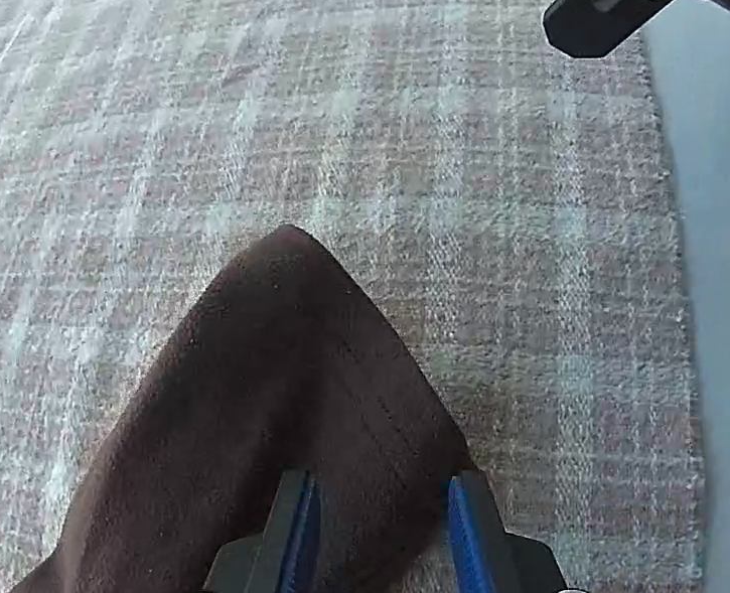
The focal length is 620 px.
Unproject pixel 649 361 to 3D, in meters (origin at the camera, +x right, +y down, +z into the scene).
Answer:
(0.080, 0.018, 0.162)

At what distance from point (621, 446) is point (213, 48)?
9.06 inches

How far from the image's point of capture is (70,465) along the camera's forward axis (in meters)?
0.185

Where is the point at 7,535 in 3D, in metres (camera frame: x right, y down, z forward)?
(-0.126, 0.082, 0.179)

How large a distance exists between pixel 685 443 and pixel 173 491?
0.138 m

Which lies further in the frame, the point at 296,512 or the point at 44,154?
the point at 44,154

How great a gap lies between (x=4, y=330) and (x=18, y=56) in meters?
0.184

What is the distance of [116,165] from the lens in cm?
23.9

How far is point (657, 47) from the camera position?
0.692 ft

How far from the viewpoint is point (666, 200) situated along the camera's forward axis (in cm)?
18.2

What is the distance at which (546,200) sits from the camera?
19.1cm

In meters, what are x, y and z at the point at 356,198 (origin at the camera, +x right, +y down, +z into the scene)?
(-0.003, -0.033, 0.205)

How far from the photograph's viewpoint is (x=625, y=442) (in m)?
0.154

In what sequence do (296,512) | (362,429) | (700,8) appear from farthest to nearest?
(700,8) → (362,429) → (296,512)

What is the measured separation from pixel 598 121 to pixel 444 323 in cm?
9.3

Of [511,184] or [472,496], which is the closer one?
[472,496]

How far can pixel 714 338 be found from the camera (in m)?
0.160

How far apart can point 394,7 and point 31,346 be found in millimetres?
201

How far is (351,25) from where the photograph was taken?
24.6 centimetres

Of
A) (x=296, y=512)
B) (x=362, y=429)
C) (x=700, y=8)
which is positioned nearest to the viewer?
(x=296, y=512)

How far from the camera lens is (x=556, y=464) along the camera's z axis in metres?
0.156

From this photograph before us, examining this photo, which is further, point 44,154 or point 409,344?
point 44,154

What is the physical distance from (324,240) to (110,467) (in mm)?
98
